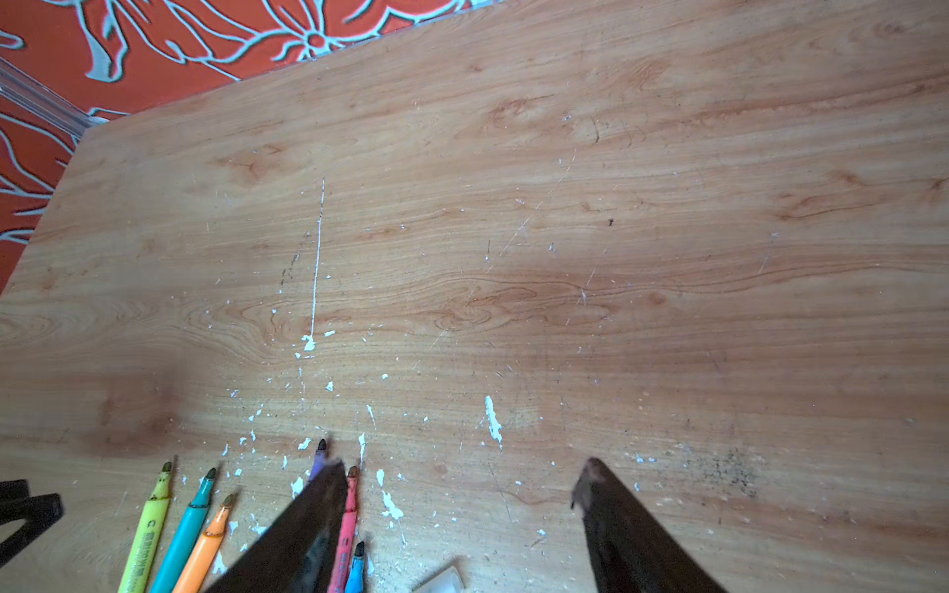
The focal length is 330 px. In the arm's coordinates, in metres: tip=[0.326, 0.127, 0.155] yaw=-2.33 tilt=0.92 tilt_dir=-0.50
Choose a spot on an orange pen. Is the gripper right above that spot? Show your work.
Orange pen: pixel (209, 542)
Where the gripper would land: (527, 455)
Gap right in the picture ≈ -0.241 m
Gap up in the picture ≈ -0.056 m
Picture right, in the arm's axes = (cos(yaw), sin(yaw)) = (cos(-2.33), sin(-2.33)) = (-0.688, -0.725)
Picture up, in the arm's axes = (-sin(yaw), cos(yaw)) = (0.725, -0.688)
Move = gap right * picture right + gap up * picture up = -0.241 * (-0.688, -0.725) + (-0.056) * (0.725, -0.688) = (0.125, 0.213) m
Target = tip + move = (0.326, 0.127) + (0.125, 0.213) = (0.451, 0.340) m
Length of the move = sqrt(0.125^2 + 0.213^2) = 0.247 m
Lined up (within 0.02 m)? 0.247 >= 0.02, so no
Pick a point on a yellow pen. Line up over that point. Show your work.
Yellow pen: pixel (156, 505)
Where the gripper would land: (527, 455)
Gap right in the picture ≈ -0.309 m
Gap up in the picture ≈ -0.036 m
Picture right, in the arm's axes = (cos(yaw), sin(yaw)) = (cos(-2.33), sin(-2.33)) = (-0.688, -0.725)
Picture up, in the arm's axes = (-sin(yaw), cos(yaw)) = (0.725, -0.688)
Move = gap right * picture right + gap up * picture up = -0.309 * (-0.688, -0.725) + (-0.036) * (0.725, -0.688) = (0.186, 0.249) m
Target = tip + move = (0.326, 0.127) + (0.186, 0.249) = (0.512, 0.376) m
Length of the move = sqrt(0.186^2 + 0.249^2) = 0.311 m
Already lined up (within 0.02 m)? 0.311 >= 0.02, so no
